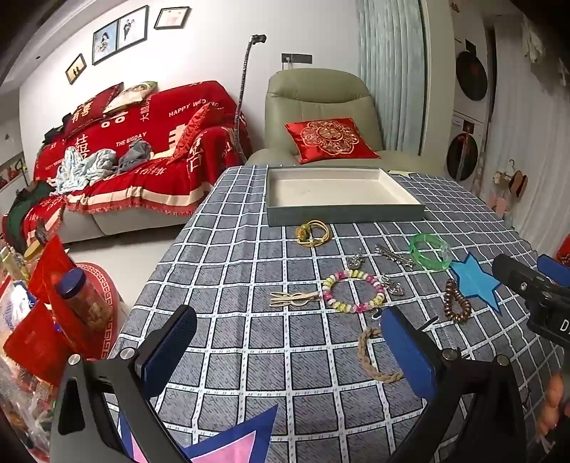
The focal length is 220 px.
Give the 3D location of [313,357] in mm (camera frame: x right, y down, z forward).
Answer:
(23, 103, 180)

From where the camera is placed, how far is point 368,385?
0.152 m

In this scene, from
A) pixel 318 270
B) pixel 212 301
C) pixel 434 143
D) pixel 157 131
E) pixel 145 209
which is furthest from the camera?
pixel 157 131

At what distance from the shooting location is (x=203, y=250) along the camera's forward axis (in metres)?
0.312

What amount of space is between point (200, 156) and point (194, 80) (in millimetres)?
1124

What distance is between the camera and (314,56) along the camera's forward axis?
135.5 centimetres

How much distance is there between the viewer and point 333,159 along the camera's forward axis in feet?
3.215

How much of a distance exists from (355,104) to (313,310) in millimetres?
1484

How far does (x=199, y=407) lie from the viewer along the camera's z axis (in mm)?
137

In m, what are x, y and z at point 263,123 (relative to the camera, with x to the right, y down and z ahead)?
(-0.202, -1.007, 1.644)

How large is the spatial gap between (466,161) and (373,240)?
6.674 feet

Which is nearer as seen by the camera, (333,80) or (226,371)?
(226,371)

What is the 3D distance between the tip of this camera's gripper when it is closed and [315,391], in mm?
94

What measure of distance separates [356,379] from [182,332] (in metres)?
0.151

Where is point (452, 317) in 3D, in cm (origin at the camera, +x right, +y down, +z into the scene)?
(19.0, 8.4, 19.0)

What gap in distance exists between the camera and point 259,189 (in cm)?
47.6

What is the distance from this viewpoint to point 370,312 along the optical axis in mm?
216

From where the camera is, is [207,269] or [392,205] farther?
[392,205]

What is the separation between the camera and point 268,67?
1.377 m

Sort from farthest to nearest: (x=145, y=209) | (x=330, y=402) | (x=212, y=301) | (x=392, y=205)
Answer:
(x=145, y=209), (x=392, y=205), (x=212, y=301), (x=330, y=402)

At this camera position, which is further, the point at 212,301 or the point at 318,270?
the point at 318,270

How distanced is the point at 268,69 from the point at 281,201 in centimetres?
166.9

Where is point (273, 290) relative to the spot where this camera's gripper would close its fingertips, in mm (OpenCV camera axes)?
(-16, 19, 117)

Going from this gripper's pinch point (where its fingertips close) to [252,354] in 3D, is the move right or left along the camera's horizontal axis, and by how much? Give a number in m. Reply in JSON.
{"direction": "left", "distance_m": 0.032}

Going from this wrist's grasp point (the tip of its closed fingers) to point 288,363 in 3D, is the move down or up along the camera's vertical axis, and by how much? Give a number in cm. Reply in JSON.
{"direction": "down", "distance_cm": 7.2}

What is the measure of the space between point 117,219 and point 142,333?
48.51 inches

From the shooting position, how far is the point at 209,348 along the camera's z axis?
0.187 meters
